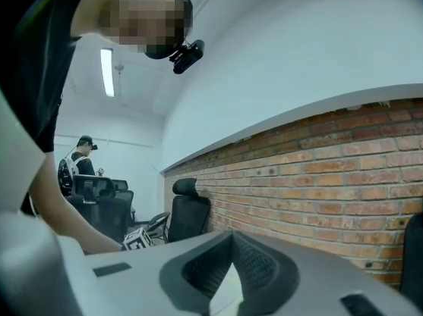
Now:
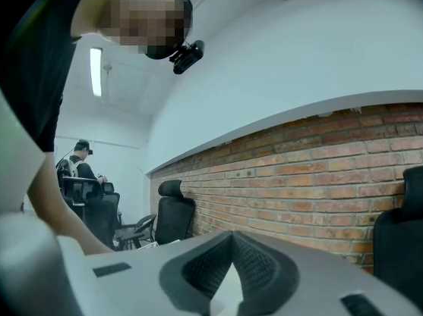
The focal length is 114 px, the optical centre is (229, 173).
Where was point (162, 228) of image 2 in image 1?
[175, 226]
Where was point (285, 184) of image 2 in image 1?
[313, 183]
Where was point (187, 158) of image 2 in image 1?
[202, 156]
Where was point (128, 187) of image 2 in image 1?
[142, 185]
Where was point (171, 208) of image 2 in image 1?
[185, 207]
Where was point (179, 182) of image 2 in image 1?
[194, 180]
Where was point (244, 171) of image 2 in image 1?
[265, 169]
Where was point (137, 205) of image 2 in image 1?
[151, 203]
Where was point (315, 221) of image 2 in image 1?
[344, 225]
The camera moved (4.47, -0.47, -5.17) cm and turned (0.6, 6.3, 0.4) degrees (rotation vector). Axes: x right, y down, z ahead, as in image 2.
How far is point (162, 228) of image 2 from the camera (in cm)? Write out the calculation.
In image 1: (175, 226)
Lens distortion: too large to triangulate
Depth by eye ≈ 107.6 cm
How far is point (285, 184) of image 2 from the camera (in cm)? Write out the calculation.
In image 1: (313, 183)
Lens distortion: too large to triangulate
Depth by eye ≈ 53.2 cm
